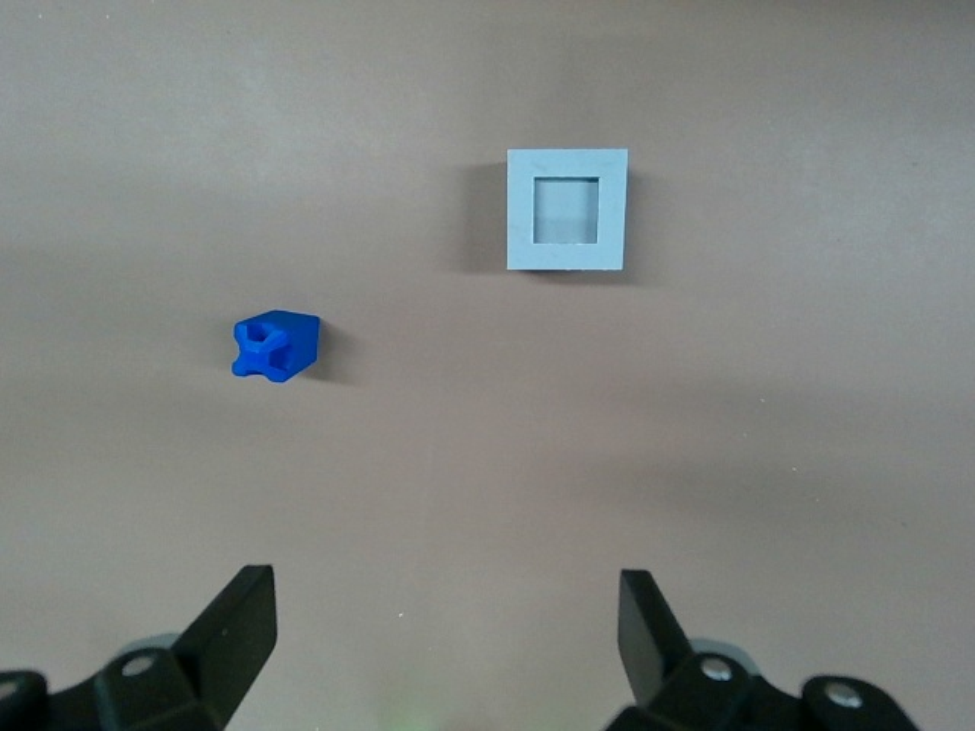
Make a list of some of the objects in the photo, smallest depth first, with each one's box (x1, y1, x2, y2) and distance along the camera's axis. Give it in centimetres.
blue plastic block: [507, 149, 628, 271]; 45.6 cm
blue plastic block: [232, 311, 320, 382]; 47.9 cm

